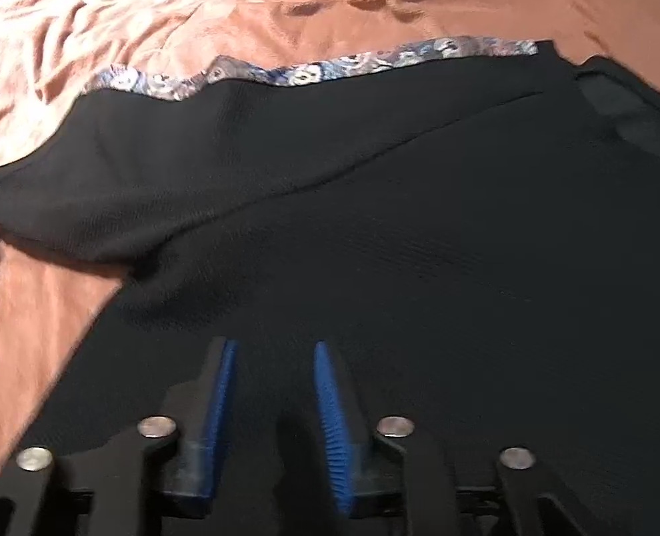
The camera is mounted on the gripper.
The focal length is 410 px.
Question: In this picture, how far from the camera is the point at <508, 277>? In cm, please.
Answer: 17.1 cm

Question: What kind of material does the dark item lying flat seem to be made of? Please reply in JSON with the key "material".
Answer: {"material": "fabric"}

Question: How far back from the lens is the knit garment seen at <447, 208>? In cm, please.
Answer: 20.1 cm

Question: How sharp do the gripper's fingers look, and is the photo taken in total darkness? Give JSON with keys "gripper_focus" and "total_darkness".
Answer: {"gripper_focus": "slightly soft", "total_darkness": false}

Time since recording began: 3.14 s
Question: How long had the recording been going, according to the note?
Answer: 3.14 seconds

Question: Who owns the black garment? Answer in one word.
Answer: Unknown

